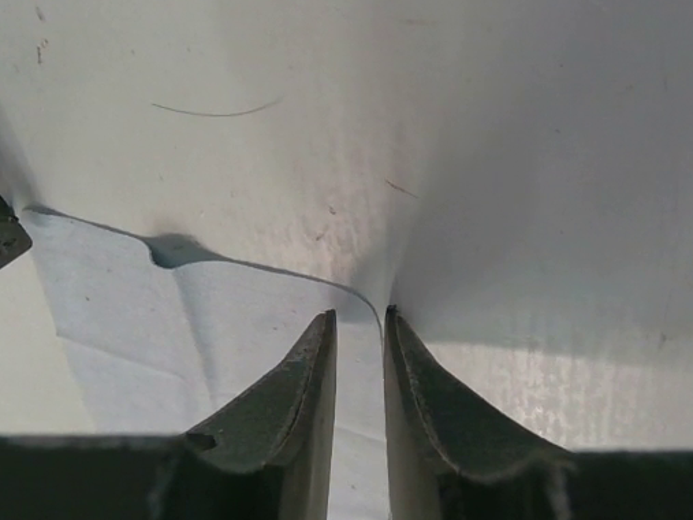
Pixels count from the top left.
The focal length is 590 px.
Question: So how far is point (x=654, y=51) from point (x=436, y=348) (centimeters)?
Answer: My estimate is 8.3 centimeters.

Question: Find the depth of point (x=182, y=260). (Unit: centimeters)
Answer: It's roughly 17.4 centimeters from the lens.

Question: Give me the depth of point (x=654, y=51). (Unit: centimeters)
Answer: Around 9.6 centimeters.

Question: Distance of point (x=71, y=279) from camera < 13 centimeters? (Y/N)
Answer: N

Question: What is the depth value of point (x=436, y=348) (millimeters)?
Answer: Roughly 149 millimeters.

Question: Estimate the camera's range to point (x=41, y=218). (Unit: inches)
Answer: 7.6 inches, roughly.

